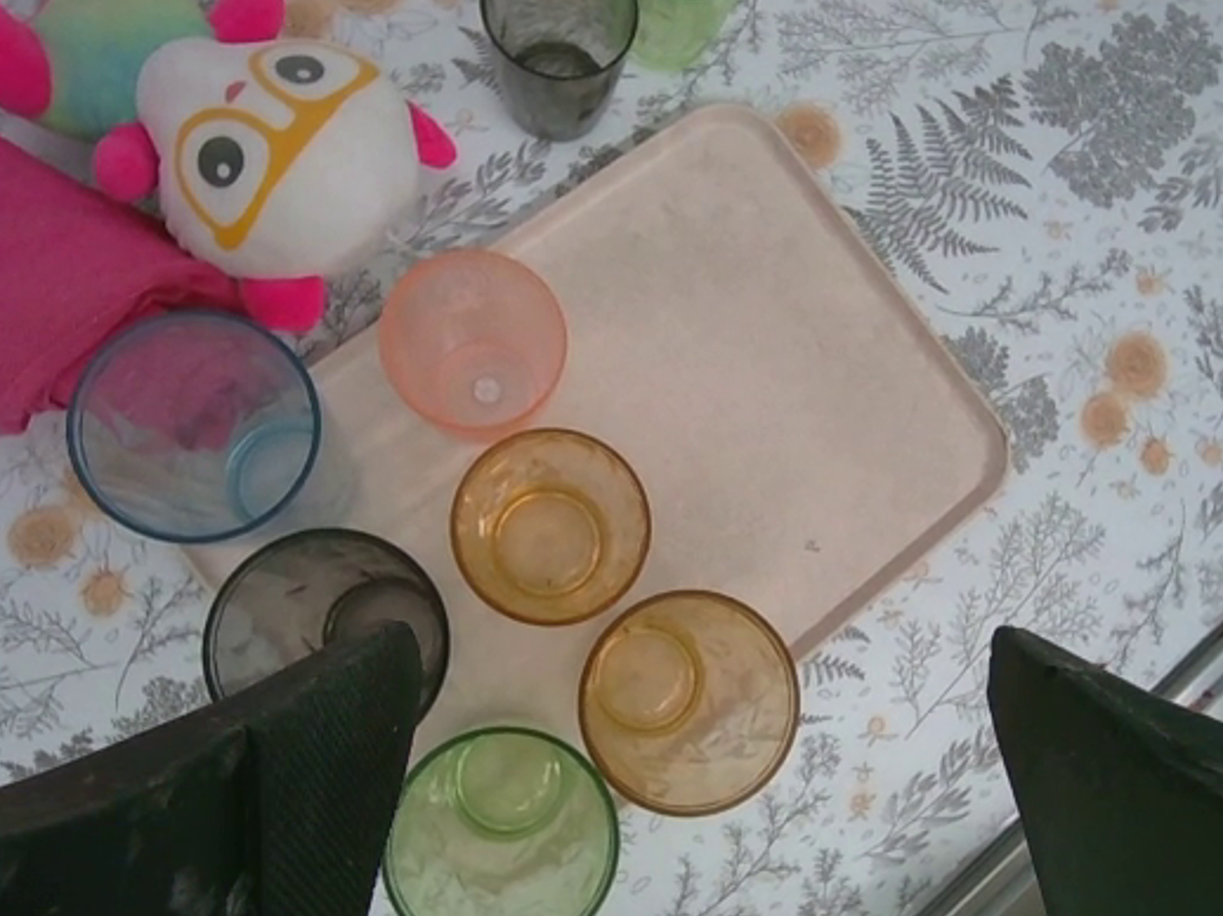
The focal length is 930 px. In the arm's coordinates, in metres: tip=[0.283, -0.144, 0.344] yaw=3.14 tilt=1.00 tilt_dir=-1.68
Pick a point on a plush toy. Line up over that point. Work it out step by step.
Plush toy: at (279, 147)
Going straight down, the gripper lands at: (617, 641)
Error right in the image: about -0.144 m
Error up in the image: about 0.210 m
Image right, in the arm's axes = (cos(yaw), sin(yaw)) = (cos(3.14), sin(3.14)) = (-1.000, 0.002)
Image up, in the arm's axes = (-sin(yaw), cos(yaw)) = (-0.002, -1.000)
Move = error right * image right + error up * image up = -0.144 * (-1.000, 0.002) + 0.210 * (-0.002, -1.000) = (0.144, -0.210) m
Goal = tip + move = (0.283, -0.144) + (0.144, -0.210) = (0.427, -0.354) m
Distance to move = sqrt(0.144^2 + (-0.210)^2) = 0.255 m
Lined up to begin with (within 0.02 m)? 0.255 >= 0.02, so no
